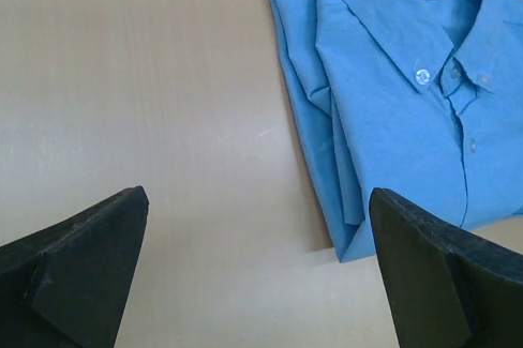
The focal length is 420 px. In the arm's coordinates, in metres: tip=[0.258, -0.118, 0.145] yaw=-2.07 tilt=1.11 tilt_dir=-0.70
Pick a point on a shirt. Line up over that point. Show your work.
Shirt: pixel (432, 80)
Going straight down, the gripper lands at: (189, 210)
Offset right in the image ≈ 0.174 m
Offset up in the image ≈ 0.097 m
Image right, in the arm's axes = (cos(yaw), sin(yaw)) = (cos(-2.07), sin(-2.07)) = (-0.479, -0.878)
Image up, in the arm's axes = (-sin(yaw), cos(yaw)) = (0.878, -0.479)
Move = offset right × image right + offset up × image up = 0.174 × (-0.479, -0.878) + 0.097 × (0.878, -0.479) = (0.002, -0.199) m
Goal = tip + move = (0.258, -0.118) + (0.002, -0.199) = (0.260, -0.317) m
Length of the move = √(0.002² + (-0.199)²) = 0.199 m
Lined up before the move (within 0.02 m)? 0.199 ≥ 0.02, so no
